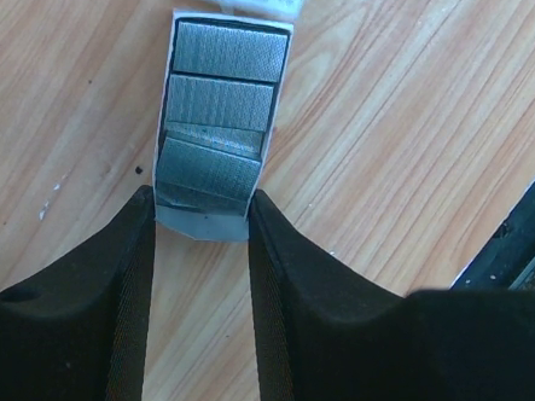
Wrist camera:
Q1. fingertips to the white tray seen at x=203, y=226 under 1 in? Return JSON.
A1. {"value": true}

